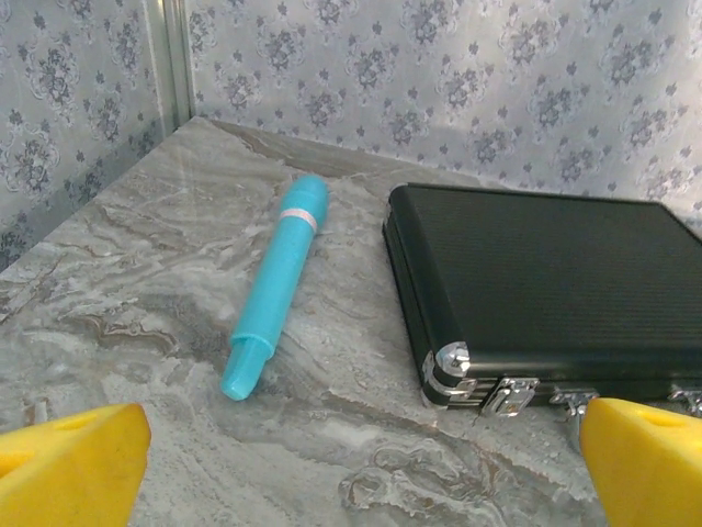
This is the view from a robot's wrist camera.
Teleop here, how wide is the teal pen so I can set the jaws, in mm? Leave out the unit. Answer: 31
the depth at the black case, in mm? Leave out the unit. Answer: 319
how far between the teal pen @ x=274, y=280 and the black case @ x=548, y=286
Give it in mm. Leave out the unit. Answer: 206
